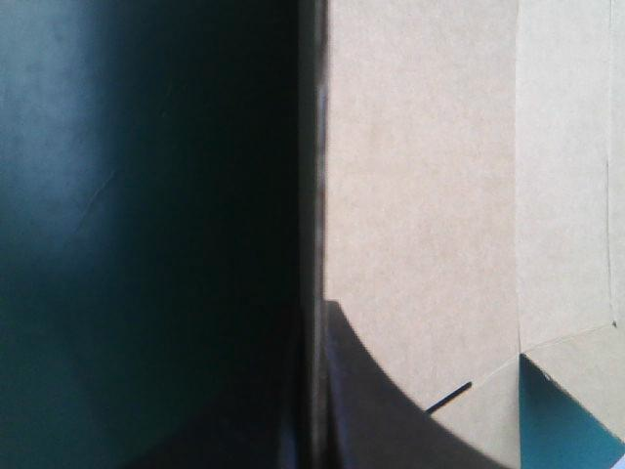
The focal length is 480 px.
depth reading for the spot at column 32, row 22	16.4cm
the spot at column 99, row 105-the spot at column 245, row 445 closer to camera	The spot at column 245, row 445
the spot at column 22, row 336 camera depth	16.5cm
